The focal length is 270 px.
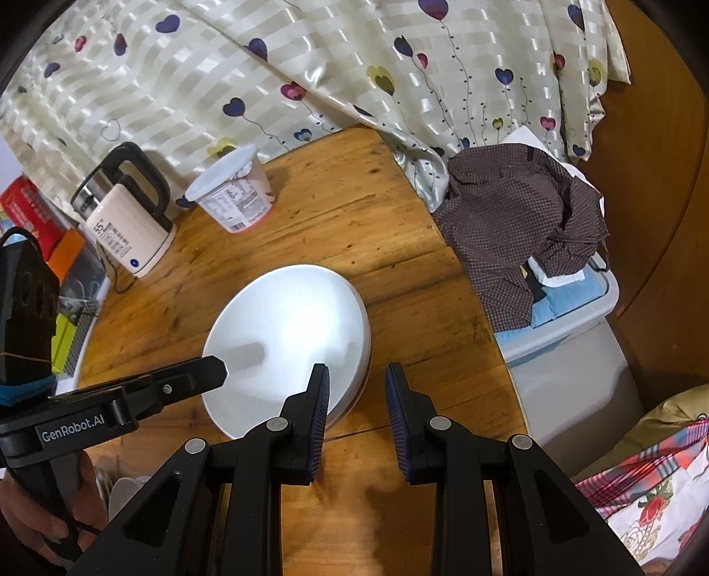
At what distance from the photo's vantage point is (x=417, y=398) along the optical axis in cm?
9.4

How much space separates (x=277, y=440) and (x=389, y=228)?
8.62 inches

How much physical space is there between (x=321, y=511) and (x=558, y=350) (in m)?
0.878

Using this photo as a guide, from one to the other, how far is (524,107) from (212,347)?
2.525ft

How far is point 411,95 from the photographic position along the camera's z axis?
16.07 inches

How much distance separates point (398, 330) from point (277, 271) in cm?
9.2

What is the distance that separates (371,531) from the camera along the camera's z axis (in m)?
0.121

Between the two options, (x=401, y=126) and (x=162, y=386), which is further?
(x=401, y=126)

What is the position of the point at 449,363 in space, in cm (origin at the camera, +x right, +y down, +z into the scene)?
(6.2, 4.0, 16.4)

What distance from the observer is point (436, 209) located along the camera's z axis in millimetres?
525

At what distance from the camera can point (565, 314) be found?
17.28 inches

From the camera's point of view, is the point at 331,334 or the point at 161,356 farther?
the point at 161,356

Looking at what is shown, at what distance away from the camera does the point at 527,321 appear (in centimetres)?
44.1

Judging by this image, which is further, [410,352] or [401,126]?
[401,126]

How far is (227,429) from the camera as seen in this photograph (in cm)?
12.7

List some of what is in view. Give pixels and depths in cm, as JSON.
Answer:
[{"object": "wooden table", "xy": [355, 212], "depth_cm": 28.2}, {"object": "overturned white plate", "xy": [293, 337], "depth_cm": 17.8}]

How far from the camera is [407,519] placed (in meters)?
0.119

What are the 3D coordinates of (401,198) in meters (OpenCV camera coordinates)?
(0.050, -0.108, 0.271)
